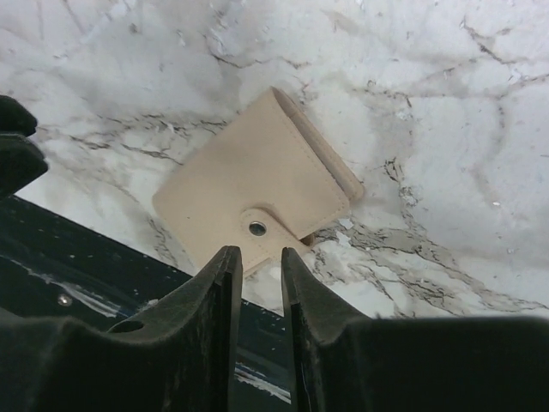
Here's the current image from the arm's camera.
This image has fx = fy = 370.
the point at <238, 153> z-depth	20.1 cm
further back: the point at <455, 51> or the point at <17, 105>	the point at <455, 51>
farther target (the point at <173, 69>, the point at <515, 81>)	the point at <173, 69>
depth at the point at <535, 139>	17.5 cm
